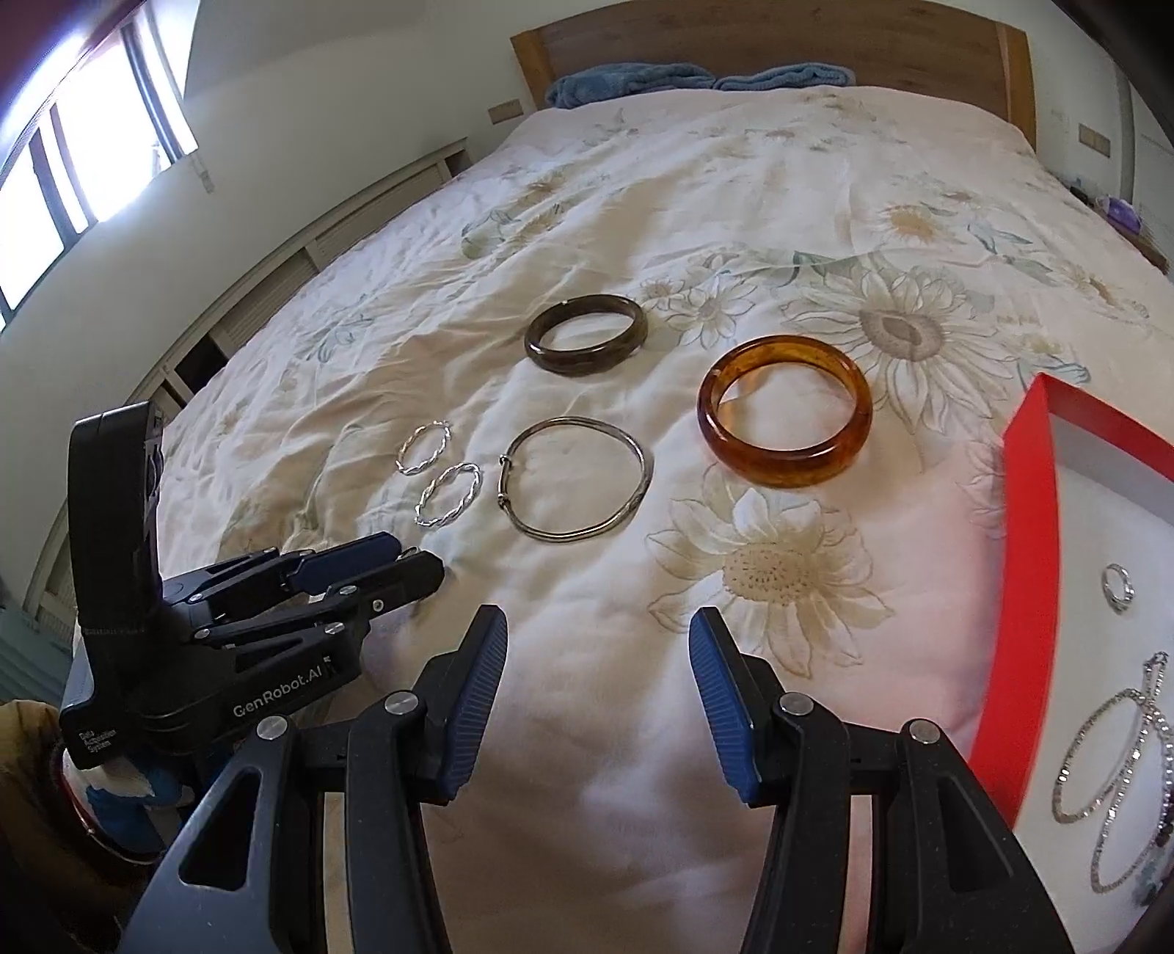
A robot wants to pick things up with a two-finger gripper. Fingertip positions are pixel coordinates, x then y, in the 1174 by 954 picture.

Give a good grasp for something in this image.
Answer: [[683, 413], [883, 424]]

